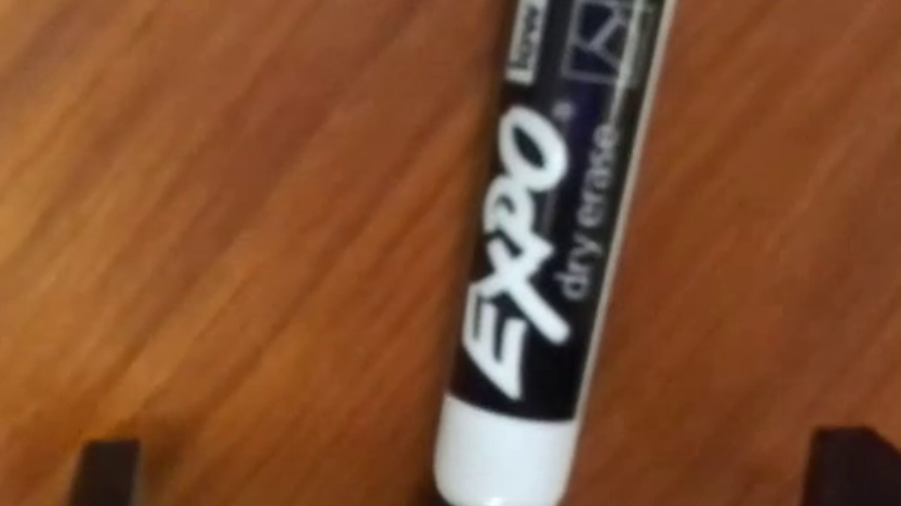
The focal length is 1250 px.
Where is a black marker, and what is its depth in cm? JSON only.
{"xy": [588, 110], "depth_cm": 13.9}
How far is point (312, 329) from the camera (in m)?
0.16
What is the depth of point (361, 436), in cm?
16.1
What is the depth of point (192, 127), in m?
0.15
